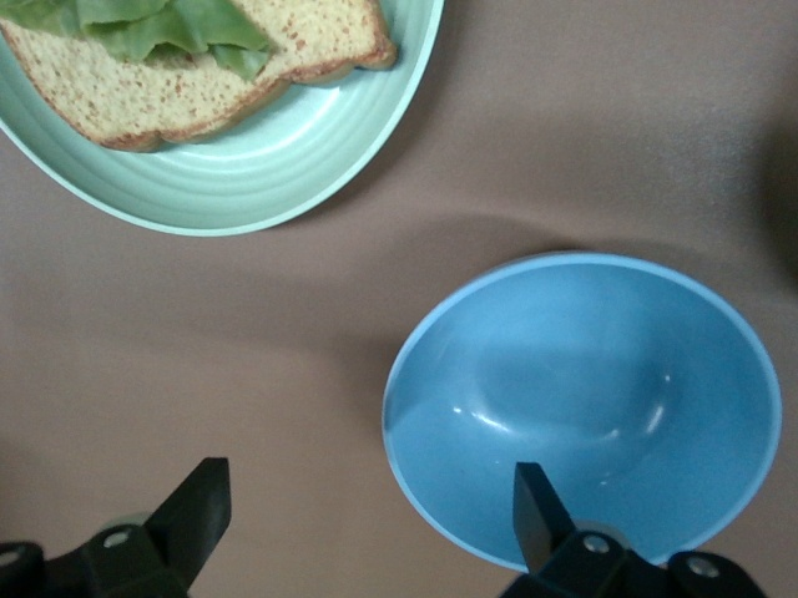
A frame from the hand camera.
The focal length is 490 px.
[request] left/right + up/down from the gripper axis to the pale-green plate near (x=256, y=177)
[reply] left: 0.052 metres, then up: 0.112 metres
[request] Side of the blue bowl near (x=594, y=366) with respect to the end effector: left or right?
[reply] right
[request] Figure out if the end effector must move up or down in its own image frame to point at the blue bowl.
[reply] up
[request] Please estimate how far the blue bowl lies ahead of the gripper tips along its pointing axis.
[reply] approximately 0.055 metres
